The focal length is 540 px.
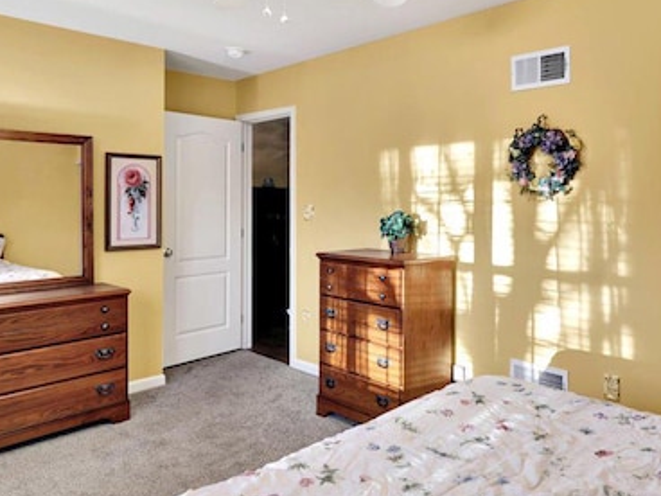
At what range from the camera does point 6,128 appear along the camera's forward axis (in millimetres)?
3683

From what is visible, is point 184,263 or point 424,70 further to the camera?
point 184,263

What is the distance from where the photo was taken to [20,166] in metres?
3.70

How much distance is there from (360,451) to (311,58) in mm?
3469

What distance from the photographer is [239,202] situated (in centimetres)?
510

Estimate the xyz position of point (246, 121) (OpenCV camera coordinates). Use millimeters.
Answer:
(-722, -1154, 5049)

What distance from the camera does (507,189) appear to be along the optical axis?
3027mm

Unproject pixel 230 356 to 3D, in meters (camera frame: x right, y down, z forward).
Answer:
(-0.85, 0.96, 5.06)

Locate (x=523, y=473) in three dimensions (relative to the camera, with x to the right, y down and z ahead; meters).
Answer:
(0.51, 0.59, 1.39)

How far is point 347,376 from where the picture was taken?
3.42m

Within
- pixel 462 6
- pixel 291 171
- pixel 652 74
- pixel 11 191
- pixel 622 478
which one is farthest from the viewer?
pixel 291 171

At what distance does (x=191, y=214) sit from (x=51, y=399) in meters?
1.84

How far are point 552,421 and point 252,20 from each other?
2931mm

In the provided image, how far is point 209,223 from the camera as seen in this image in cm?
490

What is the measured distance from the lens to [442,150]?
3387 mm

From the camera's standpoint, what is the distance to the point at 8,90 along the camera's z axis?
3.67m

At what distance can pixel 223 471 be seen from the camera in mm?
2921

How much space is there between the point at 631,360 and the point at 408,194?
1.75 m

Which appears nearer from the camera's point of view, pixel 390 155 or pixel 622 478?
pixel 622 478

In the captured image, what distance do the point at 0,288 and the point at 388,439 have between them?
2.92m

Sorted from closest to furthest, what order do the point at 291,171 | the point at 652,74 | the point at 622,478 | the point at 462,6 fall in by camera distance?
1. the point at 622,478
2. the point at 652,74
3. the point at 462,6
4. the point at 291,171

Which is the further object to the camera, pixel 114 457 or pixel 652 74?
pixel 114 457

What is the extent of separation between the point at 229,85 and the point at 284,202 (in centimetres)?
162
